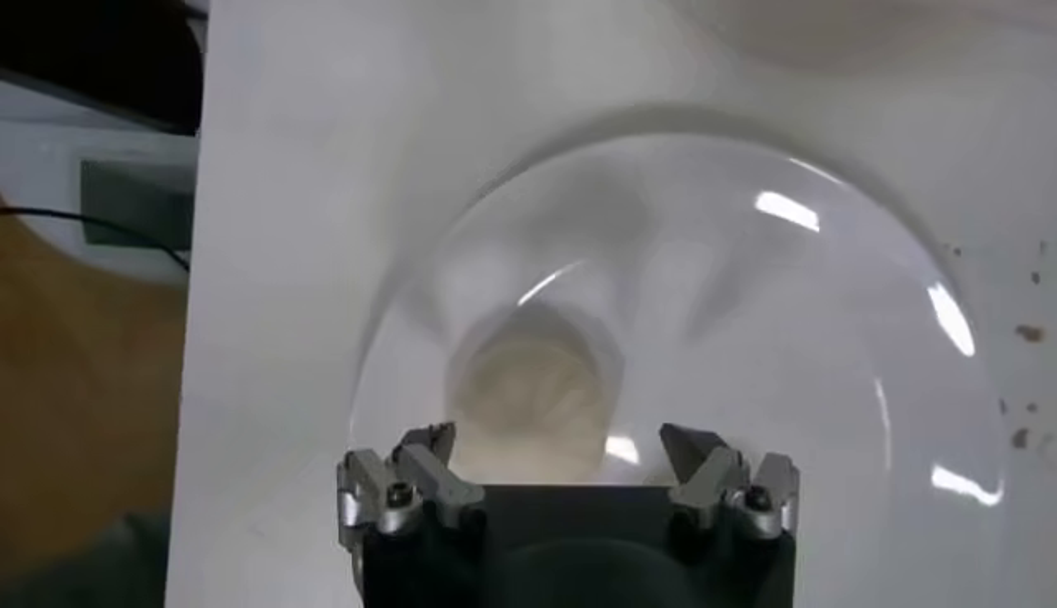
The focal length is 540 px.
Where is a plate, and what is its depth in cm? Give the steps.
Position in the image: (750, 296)
Opposite edges: (437, 251), (1002, 456)
Apparent span = √((1002 − 437)² + (456 − 251)²) = 601 px
Physical span ≈ 30.1 cm
Distance from the camera = focal length × physical span / apparent span = 540 × 30.1 / 601 = 27.0 cm
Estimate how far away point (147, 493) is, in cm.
95.8
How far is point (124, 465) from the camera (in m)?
0.956
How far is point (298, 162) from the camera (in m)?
0.277
